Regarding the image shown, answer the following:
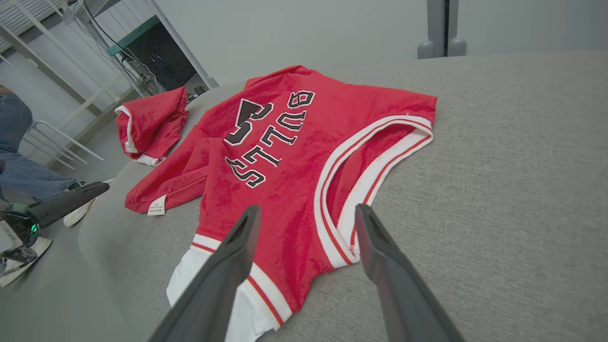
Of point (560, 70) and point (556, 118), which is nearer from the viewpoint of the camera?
point (556, 118)

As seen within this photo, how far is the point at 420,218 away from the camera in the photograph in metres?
0.18

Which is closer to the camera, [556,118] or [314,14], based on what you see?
[556,118]

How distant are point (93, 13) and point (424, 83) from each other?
1.61m

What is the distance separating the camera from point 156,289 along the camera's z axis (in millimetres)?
255

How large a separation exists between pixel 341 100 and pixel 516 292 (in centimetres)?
23.4

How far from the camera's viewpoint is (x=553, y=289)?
127 mm

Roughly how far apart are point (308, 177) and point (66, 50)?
2.58 m

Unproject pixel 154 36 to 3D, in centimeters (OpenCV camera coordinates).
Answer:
(-95.4, -86.4, 147.5)

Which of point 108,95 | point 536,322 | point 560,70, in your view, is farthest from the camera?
point 108,95

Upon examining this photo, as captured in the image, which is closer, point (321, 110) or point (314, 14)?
point (321, 110)

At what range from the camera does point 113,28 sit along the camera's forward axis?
180.7cm

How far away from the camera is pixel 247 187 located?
278mm

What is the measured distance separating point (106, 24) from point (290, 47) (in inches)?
75.62

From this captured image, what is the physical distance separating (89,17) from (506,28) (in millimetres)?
1847

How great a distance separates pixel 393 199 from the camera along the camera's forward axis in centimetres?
19.9

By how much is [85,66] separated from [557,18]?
278.4 cm

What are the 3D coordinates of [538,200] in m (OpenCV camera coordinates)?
(0.167, 0.021, 0.159)

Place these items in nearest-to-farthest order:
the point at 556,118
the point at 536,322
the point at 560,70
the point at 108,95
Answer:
the point at 536,322
the point at 556,118
the point at 560,70
the point at 108,95

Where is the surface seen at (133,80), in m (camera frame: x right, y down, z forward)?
(-1.208, -0.641, 1.648)

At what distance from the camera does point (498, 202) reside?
0.17 meters

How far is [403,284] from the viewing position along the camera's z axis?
0.07m

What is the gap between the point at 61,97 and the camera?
1.83m
